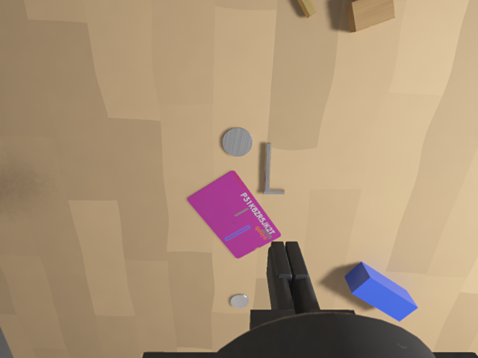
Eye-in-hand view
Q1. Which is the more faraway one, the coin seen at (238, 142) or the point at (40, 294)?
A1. point at (40, 294)

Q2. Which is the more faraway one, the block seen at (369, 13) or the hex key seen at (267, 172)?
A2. hex key

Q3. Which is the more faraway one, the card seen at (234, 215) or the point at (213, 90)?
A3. card seen at (234, 215)

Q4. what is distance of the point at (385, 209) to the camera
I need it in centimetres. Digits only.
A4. 27.7

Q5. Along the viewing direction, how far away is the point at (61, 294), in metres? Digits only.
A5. 0.325

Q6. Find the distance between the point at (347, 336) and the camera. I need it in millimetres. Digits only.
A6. 69

